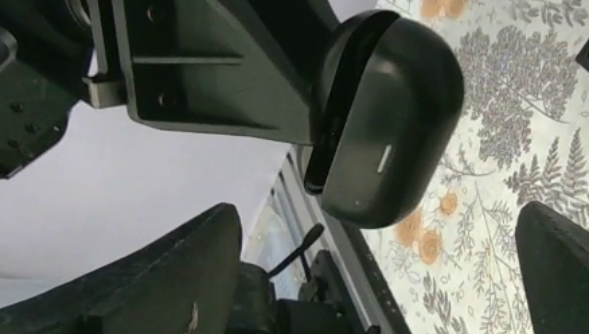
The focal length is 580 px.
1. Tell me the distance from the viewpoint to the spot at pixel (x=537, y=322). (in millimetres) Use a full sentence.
From the lens, the spot at pixel (x=537, y=322) is about 126 millimeters away.
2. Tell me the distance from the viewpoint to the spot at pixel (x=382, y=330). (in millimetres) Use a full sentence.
From the lens, the spot at pixel (x=382, y=330) is about 504 millimeters away.
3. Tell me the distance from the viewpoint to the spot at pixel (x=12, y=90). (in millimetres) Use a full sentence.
From the lens, the spot at pixel (x=12, y=90) is about 296 millimeters away.
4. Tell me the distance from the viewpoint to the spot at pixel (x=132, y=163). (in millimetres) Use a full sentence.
From the lens, the spot at pixel (x=132, y=163) is about 767 millimeters away.
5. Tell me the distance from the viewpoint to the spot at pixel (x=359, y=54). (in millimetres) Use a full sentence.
From the lens, the spot at pixel (x=359, y=54) is about 153 millimeters away.
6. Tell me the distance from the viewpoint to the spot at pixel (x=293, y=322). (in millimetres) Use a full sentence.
From the lens, the spot at pixel (x=293, y=322) is about 524 millimeters away.
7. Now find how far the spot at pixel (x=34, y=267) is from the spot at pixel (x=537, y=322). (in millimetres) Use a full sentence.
The spot at pixel (x=537, y=322) and the spot at pixel (x=34, y=267) sit about 787 millimeters from each other.
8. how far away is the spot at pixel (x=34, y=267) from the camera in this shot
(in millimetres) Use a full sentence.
The range from the camera to the spot at pixel (x=34, y=267) is 806 millimeters.
